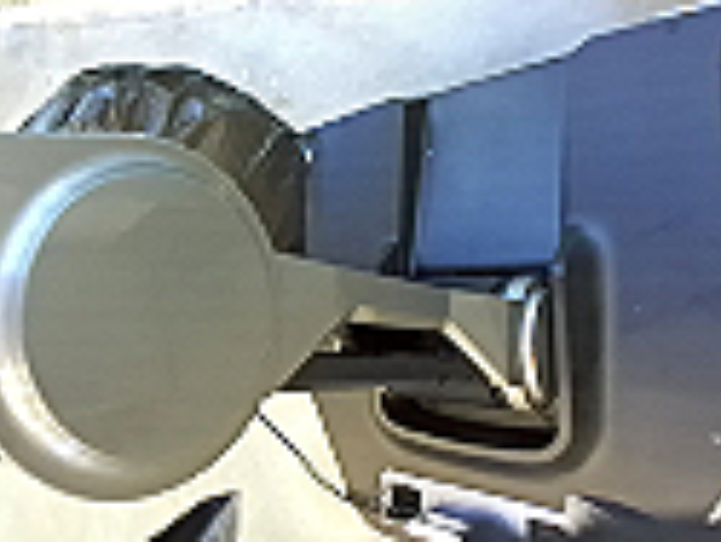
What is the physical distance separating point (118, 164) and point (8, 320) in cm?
6.0

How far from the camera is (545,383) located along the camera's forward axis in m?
0.478

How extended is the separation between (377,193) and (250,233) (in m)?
0.444

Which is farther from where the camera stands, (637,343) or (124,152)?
(637,343)

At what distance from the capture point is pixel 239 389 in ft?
0.706

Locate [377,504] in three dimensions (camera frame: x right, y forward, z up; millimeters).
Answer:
(20, 639, -285)

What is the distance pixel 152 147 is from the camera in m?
0.185

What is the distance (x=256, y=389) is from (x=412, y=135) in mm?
484

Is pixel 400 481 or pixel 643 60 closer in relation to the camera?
pixel 643 60

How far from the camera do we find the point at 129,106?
0.380m

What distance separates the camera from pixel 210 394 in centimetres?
20.3

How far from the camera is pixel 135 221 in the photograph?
0.179 metres

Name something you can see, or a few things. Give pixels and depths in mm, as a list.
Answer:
- dark blue-grey plate (700, 320): 448 mm
- shiny ringed joint (533, 343): 473 mm
- broad round disc (141, 308): 181 mm

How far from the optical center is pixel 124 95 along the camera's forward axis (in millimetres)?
381

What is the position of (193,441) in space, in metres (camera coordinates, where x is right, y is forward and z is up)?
(-0.064, 0.197, -0.065)

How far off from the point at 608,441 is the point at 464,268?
216 millimetres

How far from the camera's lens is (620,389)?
0.471 meters

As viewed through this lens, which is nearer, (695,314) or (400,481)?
(695,314)
